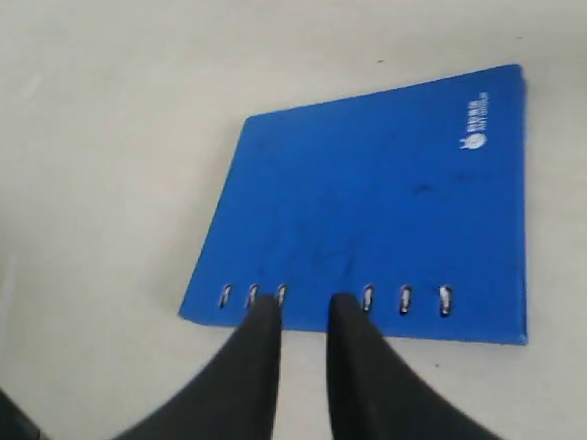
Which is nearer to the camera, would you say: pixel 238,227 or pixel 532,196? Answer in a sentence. Pixel 238,227 and pixel 532,196 differ in depth, and the closer of them is pixel 532,196.
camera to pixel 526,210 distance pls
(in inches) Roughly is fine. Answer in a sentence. Judging by eye, pixel 526,210 is 10 in from the camera.
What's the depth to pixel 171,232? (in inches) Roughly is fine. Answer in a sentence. The camera's distance to pixel 171,232 comes out to 15 in.
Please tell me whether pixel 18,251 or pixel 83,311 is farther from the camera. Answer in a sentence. Between pixel 18,251 and pixel 83,311, the more distant from the lens is pixel 18,251.
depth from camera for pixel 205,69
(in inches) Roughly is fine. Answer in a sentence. From the lens, pixel 205,69 is about 18 in away.
